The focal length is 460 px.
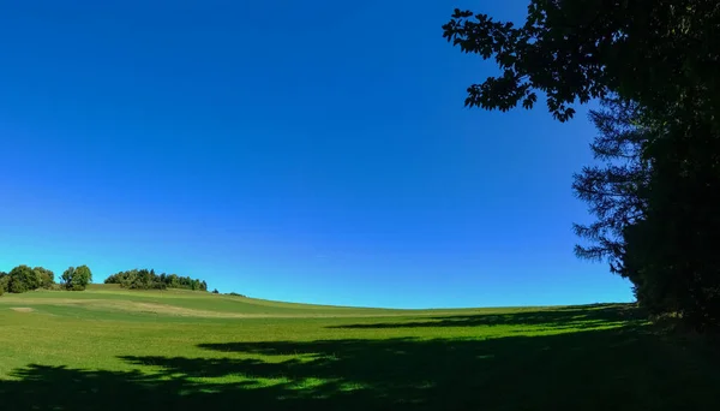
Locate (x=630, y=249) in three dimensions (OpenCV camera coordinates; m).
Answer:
(8.14, 1.32, 13.80)

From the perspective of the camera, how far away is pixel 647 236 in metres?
11.8

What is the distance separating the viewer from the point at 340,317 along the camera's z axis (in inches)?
2709

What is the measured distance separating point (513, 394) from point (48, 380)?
12696mm

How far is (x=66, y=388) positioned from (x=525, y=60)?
13.5 meters

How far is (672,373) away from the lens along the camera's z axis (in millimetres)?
10812

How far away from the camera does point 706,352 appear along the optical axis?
12.0m

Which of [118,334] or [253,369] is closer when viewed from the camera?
[253,369]

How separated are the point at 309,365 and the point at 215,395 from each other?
5175 mm

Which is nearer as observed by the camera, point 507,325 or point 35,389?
point 35,389

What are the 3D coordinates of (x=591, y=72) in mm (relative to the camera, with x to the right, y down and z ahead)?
(4161, -2389, 8266)

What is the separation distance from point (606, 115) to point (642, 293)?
14037 millimetres

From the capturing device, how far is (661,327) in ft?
54.5

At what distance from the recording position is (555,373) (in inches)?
479

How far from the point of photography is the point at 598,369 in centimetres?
1216

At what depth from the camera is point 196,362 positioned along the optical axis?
58.6 ft

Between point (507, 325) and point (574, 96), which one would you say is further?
point (507, 325)

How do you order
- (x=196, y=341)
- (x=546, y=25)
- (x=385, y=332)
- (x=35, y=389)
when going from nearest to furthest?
(x=546, y=25) < (x=35, y=389) < (x=196, y=341) < (x=385, y=332)

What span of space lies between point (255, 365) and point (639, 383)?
12.2 meters

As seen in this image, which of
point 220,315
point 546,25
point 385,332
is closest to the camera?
point 546,25

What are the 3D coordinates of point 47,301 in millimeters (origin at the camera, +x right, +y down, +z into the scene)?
(-43686, 13332, 64125)

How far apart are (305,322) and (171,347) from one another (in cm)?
3075

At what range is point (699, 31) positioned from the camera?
7.31 m
